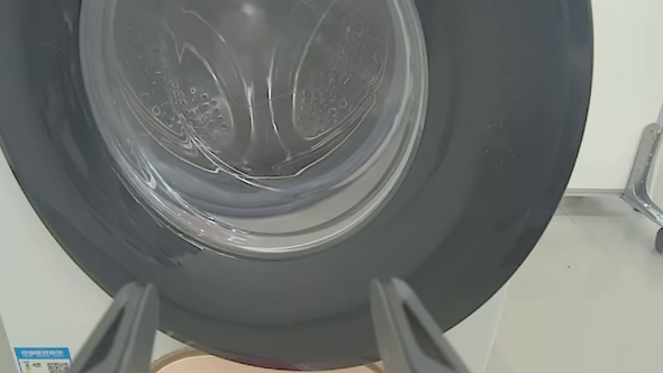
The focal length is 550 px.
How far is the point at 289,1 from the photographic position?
51.8cm

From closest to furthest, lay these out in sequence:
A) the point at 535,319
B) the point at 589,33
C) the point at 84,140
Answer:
the point at 589,33 → the point at 84,140 → the point at 535,319

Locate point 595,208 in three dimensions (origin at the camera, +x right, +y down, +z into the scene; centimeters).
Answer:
(58.5, 5.3, 130.8)

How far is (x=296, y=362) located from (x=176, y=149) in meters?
0.241

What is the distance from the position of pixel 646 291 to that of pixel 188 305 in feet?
3.067

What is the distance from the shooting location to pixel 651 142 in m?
1.223

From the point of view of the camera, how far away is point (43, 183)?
0.482 meters

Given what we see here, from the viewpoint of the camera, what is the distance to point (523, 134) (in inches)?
13.91

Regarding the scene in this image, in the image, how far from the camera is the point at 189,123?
550 millimetres

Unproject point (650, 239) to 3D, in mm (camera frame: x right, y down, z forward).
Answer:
(675, 117, 1251)

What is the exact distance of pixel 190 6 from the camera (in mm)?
511

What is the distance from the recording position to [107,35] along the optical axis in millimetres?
491

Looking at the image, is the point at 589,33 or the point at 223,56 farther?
the point at 223,56

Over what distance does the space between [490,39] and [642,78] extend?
0.989 metres

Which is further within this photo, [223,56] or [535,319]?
[535,319]

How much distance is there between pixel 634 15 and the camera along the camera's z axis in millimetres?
1137

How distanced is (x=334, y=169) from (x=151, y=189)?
0.180 meters

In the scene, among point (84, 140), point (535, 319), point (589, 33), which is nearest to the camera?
point (589, 33)

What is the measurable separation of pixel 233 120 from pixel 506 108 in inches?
11.31

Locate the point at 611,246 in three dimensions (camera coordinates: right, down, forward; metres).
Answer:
(0.579, 0.128, 1.212)

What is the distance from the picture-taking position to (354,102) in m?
0.547

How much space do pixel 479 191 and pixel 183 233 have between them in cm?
27.3
